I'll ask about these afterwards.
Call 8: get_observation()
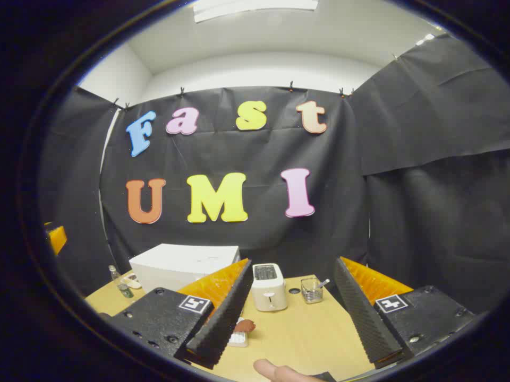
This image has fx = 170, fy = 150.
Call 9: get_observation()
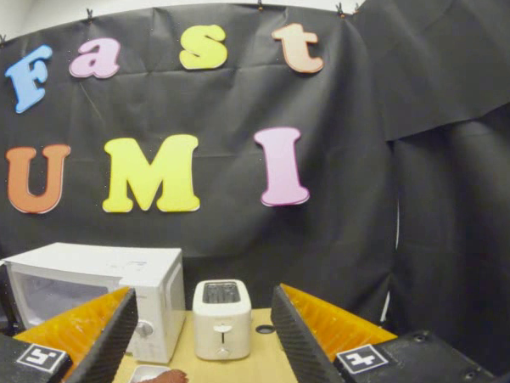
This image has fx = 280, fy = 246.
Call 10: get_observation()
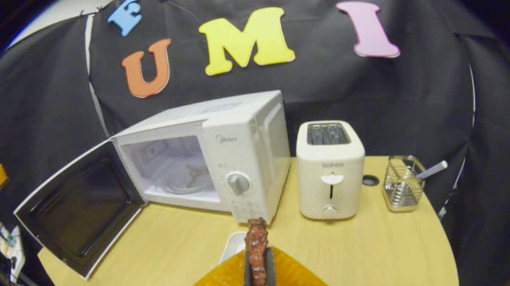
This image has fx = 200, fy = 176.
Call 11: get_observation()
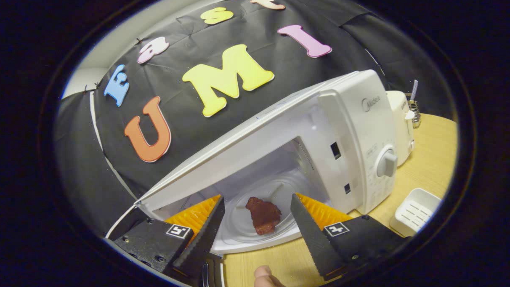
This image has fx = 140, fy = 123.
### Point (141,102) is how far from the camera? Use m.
Approx. 0.481 m.

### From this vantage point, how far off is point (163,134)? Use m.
Approx. 0.517 m.

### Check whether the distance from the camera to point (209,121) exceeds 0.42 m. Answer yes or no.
Yes.

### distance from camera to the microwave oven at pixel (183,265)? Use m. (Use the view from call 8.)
Approx. 0.514 m.

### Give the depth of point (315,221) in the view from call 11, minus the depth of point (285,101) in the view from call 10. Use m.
-0.608 m.

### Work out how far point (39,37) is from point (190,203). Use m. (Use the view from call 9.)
Approx. 1.176 m.

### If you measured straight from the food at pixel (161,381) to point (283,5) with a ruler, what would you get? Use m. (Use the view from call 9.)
Approx. 1.534 m.

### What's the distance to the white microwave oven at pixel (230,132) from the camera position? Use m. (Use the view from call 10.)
Approx. 0.286 m.

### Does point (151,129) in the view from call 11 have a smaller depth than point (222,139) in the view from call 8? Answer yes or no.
Yes.

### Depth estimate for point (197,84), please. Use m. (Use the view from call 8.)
Approx. 1.019 m.

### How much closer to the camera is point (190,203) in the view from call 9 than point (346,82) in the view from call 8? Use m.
0.142 m.

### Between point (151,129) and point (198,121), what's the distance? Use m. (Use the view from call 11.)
Approx. 0.261 m.

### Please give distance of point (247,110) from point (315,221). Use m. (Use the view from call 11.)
Approx. 0.507 m.

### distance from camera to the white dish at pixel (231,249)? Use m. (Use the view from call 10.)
Approx. 0.290 m.

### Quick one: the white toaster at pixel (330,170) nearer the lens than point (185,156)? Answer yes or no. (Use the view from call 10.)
Yes.

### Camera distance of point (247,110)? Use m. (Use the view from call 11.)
Approx. 0.533 m.

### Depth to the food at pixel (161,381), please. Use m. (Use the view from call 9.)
Approx. 0.338 m.

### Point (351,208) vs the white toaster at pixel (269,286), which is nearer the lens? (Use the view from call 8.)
The white toaster at pixel (269,286).

